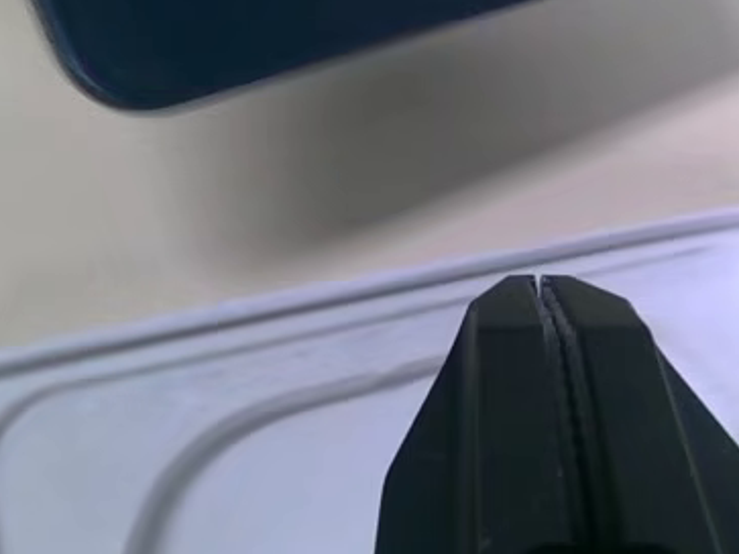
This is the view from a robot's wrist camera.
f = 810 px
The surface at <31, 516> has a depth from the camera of 14 centimeters.
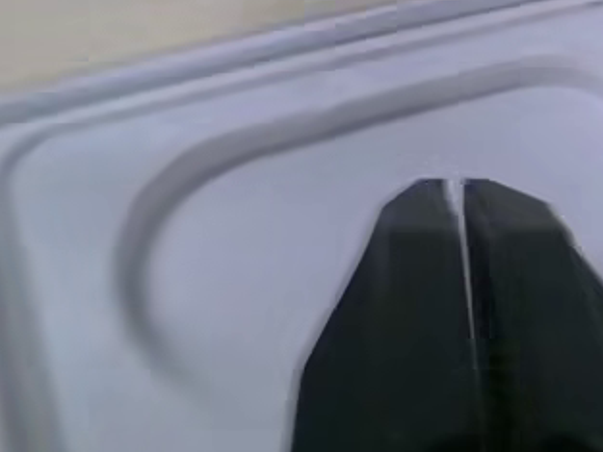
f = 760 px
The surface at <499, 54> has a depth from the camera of 19 centimeters.
